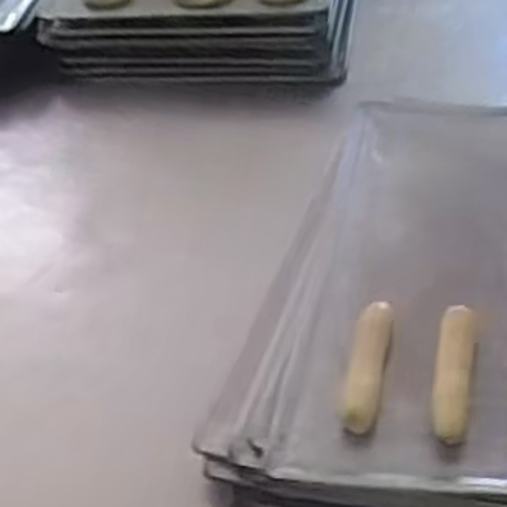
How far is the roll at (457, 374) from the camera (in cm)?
67.7
